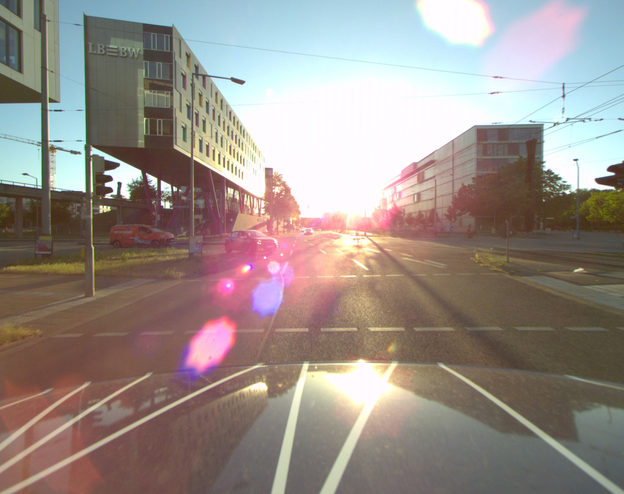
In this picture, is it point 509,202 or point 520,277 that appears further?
point 509,202

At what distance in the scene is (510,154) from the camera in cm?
6328

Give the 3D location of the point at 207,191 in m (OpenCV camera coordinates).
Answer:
(-22.61, -12.01, 55.18)

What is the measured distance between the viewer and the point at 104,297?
6434 mm

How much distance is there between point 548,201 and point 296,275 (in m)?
65.1

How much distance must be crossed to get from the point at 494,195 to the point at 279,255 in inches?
1813

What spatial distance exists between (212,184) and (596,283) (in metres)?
48.8

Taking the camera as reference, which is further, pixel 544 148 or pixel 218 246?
pixel 544 148

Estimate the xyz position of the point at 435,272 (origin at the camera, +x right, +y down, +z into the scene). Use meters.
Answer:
(4.03, 0.82, 8.81)

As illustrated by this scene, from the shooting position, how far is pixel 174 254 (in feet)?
53.1

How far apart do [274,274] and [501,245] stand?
59.8ft

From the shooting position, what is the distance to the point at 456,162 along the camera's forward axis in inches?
2846

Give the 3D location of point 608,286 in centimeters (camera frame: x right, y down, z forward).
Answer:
(715, 95, 658)

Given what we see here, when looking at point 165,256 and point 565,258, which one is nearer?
point 565,258

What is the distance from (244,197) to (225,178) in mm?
15307

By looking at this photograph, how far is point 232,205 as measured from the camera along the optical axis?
6537 centimetres

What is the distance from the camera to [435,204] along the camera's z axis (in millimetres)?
42246

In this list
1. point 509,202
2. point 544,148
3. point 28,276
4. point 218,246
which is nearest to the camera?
point 28,276

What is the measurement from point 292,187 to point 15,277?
165 ft

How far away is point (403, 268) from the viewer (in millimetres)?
9745

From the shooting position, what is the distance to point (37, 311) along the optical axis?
5284mm

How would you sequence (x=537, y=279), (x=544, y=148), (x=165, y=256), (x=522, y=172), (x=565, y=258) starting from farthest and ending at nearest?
1. (x=544, y=148)
2. (x=522, y=172)
3. (x=165, y=256)
4. (x=565, y=258)
5. (x=537, y=279)

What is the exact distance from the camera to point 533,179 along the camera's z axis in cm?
4989
